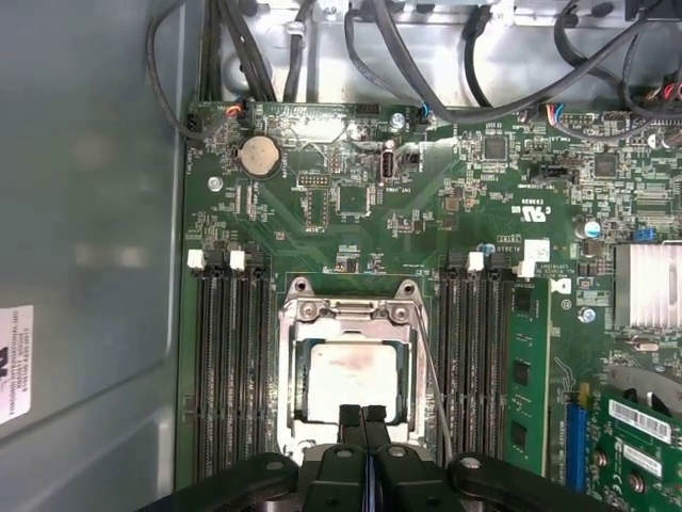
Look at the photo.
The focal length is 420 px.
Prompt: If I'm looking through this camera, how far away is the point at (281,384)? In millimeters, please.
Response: 216 millimeters.

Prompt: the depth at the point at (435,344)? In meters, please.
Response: 0.216 meters.

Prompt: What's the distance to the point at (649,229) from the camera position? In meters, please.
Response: 0.214 meters.

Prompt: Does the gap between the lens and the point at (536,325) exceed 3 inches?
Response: Yep.

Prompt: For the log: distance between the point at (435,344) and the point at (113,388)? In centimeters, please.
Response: 14.7 centimeters.

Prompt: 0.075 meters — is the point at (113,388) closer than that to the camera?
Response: Nope.

